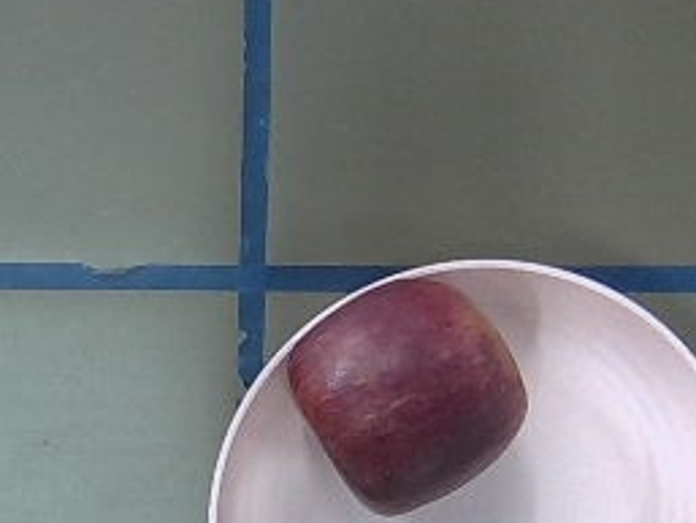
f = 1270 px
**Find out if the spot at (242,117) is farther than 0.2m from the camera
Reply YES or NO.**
YES

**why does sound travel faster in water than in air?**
water is much harder to compress than air, so vibrations pass through it more quickly.

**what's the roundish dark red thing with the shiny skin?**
an apple

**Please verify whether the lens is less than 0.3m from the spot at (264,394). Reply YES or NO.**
NO

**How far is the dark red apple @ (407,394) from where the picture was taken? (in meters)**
0.406

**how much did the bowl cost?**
can't tell from the photo

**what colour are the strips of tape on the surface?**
the strips of tape are blue.

